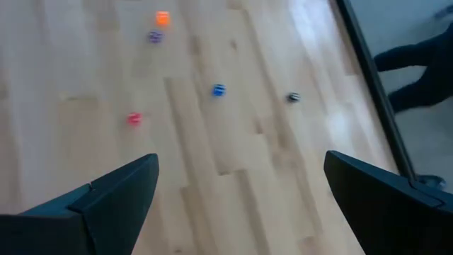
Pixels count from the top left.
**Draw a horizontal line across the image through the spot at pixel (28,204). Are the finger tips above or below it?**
above

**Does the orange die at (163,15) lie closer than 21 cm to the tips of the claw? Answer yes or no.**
no

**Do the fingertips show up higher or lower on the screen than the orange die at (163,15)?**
lower

